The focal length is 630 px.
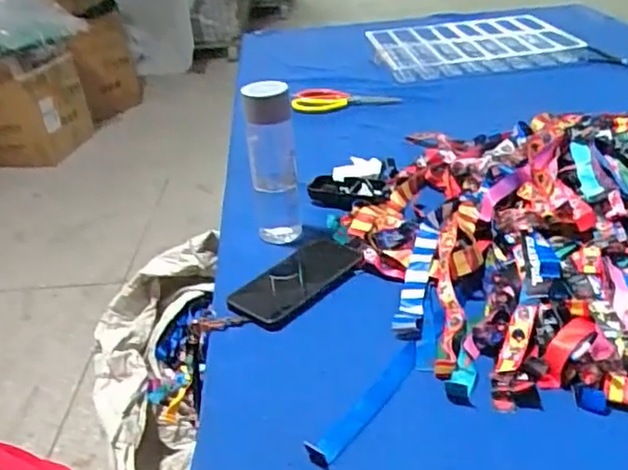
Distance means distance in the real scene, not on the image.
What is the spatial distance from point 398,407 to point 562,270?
222mm

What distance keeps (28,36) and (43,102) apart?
29.2cm

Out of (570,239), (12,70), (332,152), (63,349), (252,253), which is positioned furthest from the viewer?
(12,70)

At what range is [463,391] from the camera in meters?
0.56

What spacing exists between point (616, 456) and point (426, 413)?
15.4 centimetres

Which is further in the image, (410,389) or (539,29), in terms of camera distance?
(539,29)

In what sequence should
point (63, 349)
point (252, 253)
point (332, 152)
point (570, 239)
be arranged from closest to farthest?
point (570, 239) → point (252, 253) → point (332, 152) → point (63, 349)

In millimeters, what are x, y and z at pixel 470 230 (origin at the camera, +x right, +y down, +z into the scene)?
(186, -5, 756)

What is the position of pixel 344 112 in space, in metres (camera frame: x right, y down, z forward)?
(0.059, -0.233, 1.206)

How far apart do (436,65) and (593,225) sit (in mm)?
806

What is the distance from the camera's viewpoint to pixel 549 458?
1.700 ft

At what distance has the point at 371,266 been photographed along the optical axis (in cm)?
74.9

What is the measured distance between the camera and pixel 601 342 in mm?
554

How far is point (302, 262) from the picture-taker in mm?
776

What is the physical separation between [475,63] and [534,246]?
799mm

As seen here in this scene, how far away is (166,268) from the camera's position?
53.31 inches

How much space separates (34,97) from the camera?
261.8 centimetres

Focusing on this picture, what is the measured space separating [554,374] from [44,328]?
1.68m

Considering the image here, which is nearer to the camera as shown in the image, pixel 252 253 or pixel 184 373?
pixel 252 253

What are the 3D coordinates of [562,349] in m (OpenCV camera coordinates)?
(0.223, 0.103, 0.568)

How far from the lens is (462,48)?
1434 mm

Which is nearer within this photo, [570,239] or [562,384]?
[562,384]

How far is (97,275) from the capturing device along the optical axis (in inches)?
84.18
